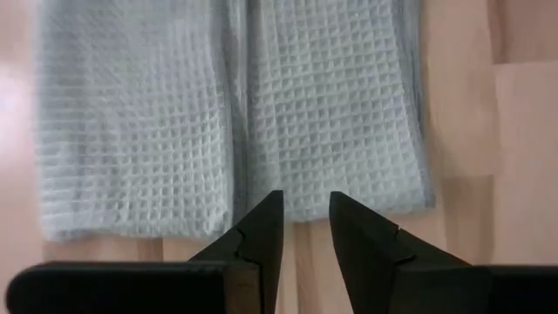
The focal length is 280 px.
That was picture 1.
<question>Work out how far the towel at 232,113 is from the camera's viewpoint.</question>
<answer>18.2 centimetres</answer>
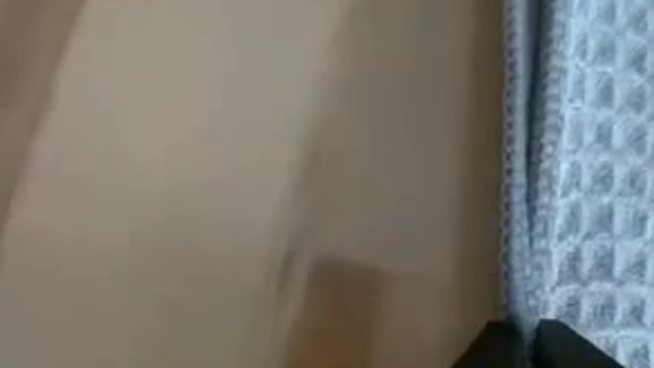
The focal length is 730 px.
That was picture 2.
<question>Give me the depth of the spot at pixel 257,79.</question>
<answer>12.3 centimetres</answer>
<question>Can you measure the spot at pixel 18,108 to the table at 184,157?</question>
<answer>2.4 centimetres</answer>
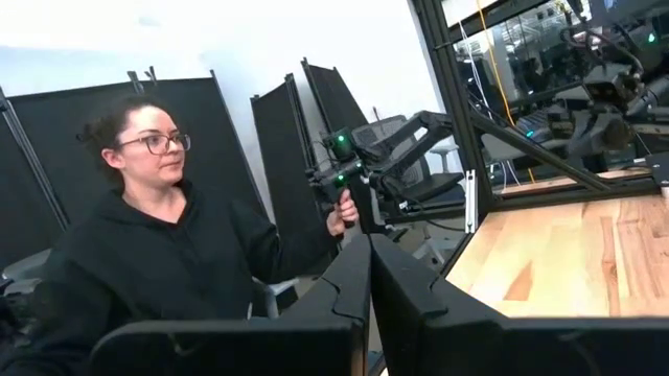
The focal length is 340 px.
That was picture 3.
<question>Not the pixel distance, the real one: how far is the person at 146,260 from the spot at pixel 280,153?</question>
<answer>187.4 centimetres</answer>
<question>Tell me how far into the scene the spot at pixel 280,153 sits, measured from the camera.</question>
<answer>253.5 centimetres</answer>
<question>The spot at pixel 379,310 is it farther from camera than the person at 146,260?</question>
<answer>No</answer>
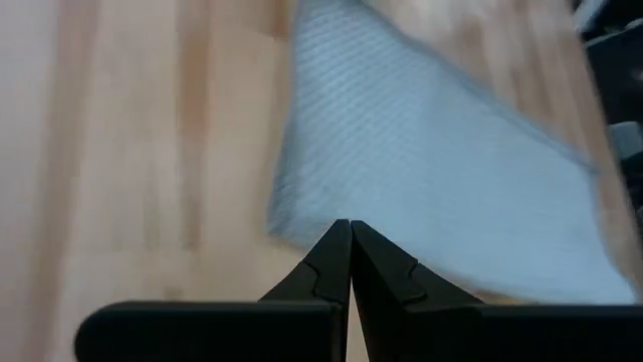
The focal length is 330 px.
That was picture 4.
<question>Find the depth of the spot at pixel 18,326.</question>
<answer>9.0 centimetres</answer>
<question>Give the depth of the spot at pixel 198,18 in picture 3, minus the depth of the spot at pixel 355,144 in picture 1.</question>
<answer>287.4 centimetres</answer>
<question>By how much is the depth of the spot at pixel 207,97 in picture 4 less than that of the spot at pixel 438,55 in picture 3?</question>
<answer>59.0 centimetres</answer>
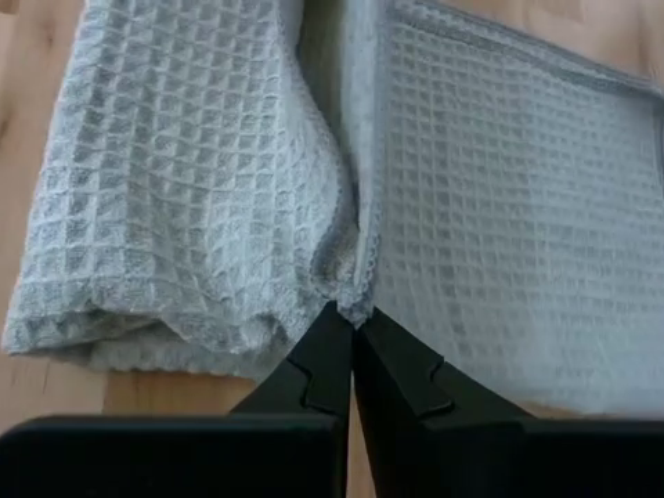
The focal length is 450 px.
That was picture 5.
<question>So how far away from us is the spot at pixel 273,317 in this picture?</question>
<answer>12.3 centimetres</answer>
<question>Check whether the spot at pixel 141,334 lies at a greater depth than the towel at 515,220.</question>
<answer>No</answer>
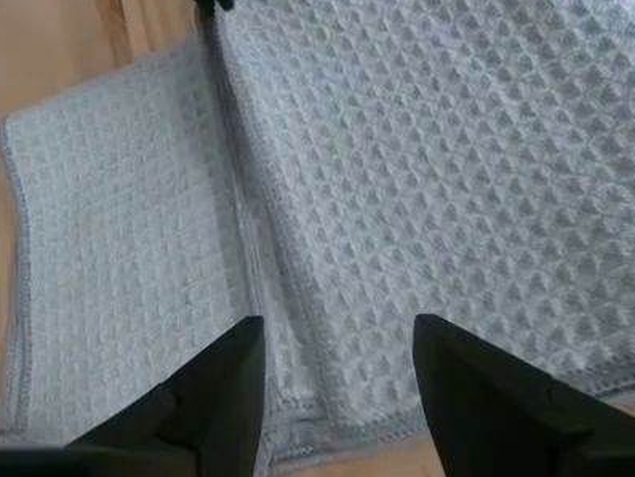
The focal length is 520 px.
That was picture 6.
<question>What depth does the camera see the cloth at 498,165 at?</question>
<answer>17.3 centimetres</answer>
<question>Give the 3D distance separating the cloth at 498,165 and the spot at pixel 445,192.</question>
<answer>1.9 centimetres</answer>
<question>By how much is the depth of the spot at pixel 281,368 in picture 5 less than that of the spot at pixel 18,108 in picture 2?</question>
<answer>4.7 centimetres</answer>
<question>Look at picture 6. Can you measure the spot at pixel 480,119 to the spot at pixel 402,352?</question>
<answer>8.4 centimetres</answer>
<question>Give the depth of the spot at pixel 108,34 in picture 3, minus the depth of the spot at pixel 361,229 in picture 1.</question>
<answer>244.8 centimetres</answer>
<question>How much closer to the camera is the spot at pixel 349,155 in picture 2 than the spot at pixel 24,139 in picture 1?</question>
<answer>7.8 centimetres</answer>
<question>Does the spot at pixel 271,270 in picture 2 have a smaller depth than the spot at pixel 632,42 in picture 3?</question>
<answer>Yes</answer>
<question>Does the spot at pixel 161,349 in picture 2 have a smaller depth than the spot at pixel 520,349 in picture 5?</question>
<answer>Yes</answer>
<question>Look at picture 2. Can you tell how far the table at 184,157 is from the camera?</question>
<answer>11.9 centimetres</answer>
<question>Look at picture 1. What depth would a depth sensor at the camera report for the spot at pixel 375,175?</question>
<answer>17.3 centimetres</answer>
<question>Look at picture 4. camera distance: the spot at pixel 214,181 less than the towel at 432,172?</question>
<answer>Yes</answer>
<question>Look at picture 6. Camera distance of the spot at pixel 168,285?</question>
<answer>19.7 centimetres</answer>
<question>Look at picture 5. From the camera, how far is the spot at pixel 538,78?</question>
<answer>22.2 centimetres</answer>
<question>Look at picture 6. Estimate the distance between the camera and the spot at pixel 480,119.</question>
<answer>18.1 centimetres</answer>
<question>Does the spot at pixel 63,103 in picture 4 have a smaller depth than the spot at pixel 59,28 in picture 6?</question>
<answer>Yes</answer>
